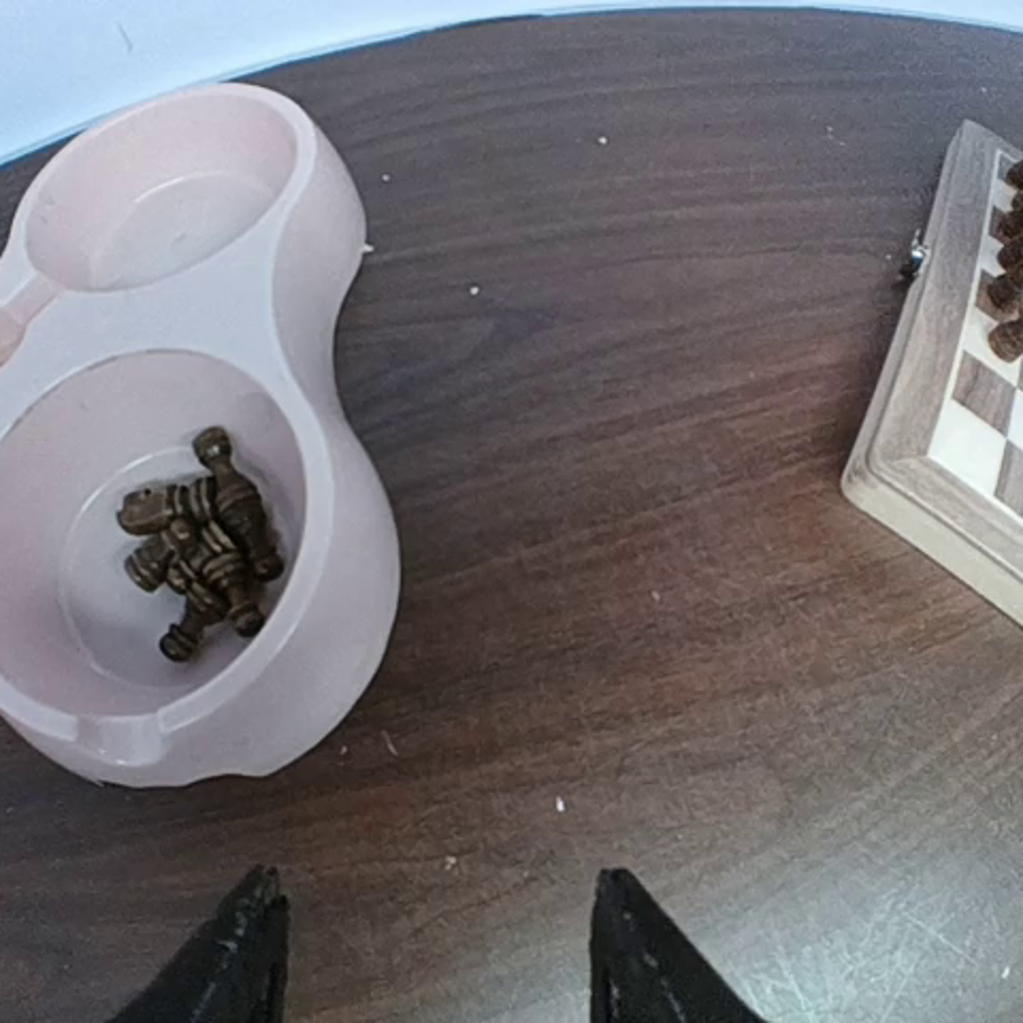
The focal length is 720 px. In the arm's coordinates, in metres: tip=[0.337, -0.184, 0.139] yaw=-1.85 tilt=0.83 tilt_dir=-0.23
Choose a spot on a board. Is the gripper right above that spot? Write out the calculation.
Board: pixel (975, 452)
Spot straight below the gripper: (458, 858)
Error right in the picture ≈ 0.203 m
Error up in the picture ≈ 0.128 m
Picture right, in the arm's axes = (cos(yaw), sin(yaw)) = (cos(-1.85), sin(-1.85)) = (-0.276, -0.961)
Picture up, in the arm's axes = (-sin(yaw), cos(yaw)) = (0.961, -0.276)
Move = error right × picture right + error up × picture up = 0.203 × (-0.276, -0.961) + 0.128 × (0.961, -0.276) = (0.067, -0.230) m
New position = tip + move = (0.337, -0.184) + (0.067, -0.230) = (0.404, -0.414) m
Length of the move = √(0.067² + (-0.230)²) = 0.240 m
Lined up (within 0.02 m)? 0.240 ≥ 0.02, so no
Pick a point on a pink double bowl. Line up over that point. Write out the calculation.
Pink double bowl: pixel (160, 299)
Spot straight below the gripper: (458, 858)
Error right in the picture ≈ -0.101 m
Error up in the picture ≈ 0.176 m
Picture right, in the arm's axes = (cos(yaw), sin(yaw)) = (cos(-1.85), sin(-1.85)) = (-0.276, -0.961)
Picture up, in the arm's axes = (-sin(yaw), cos(yaw)) = (0.961, -0.276)
Move = error right × picture right + error up × picture up = -0.101 × (-0.276, -0.961) + 0.176 × (0.961, -0.276) = (0.197, 0.048) m
New position = tip + move = (0.337, -0.184) + (0.197, 0.048) = (0.534, -0.136) m
Length of the move = √(0.197² + 0.048²) = 0.203 m
Lined up to begin with (within 0.02 m)? 0.203 ≥ 0.02, so no
